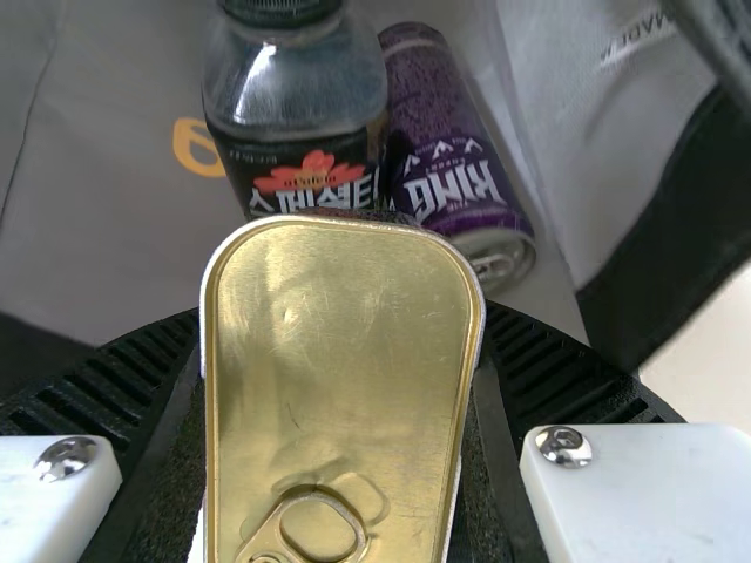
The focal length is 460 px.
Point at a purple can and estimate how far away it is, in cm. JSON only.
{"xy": [452, 153], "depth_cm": 19.2}
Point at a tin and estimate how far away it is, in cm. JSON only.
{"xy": [340, 374], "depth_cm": 9.7}
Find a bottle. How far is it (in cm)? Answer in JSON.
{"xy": [293, 106], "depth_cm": 15.5}
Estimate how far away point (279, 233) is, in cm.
9.1
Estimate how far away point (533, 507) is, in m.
0.061
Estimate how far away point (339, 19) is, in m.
0.150
